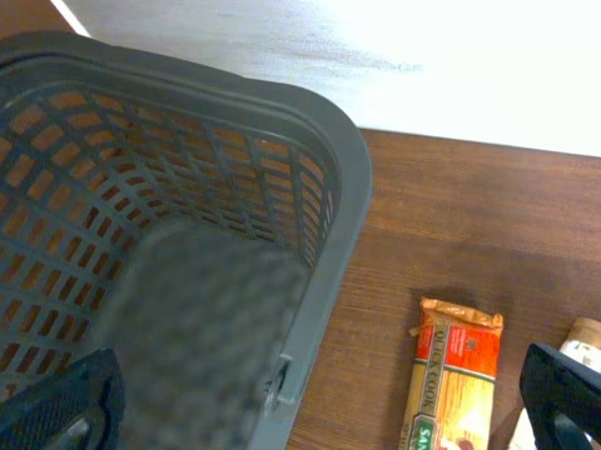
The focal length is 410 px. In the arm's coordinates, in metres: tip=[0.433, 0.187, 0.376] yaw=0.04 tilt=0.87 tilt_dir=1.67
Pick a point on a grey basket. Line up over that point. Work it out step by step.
Grey basket: pixel (145, 181)
Where the gripper would land: (346, 396)
Gap right in the image ~ -0.211 m
Gap up in the image ~ 0.212 m
Image right, in the arm's axes = (cos(yaw), sin(yaw)) = (cos(0.04), sin(0.04)) = (0.999, 0.040)
Image up, in the arm's axes = (-sin(yaw), cos(yaw)) = (-0.040, 0.999)
Move = gap right * image right + gap up * image up = -0.211 * (0.999, 0.040) + 0.212 * (-0.040, 0.999) = (-0.219, 0.203) m
Goal = tip + move = (0.433, 0.187) + (-0.219, 0.203) = (0.214, 0.390) m
Length of the move = sqrt((-0.219)**2 + 0.203**2) = 0.299 m
Lined up already (within 0.02 m)? 0.299 >= 0.02, so no
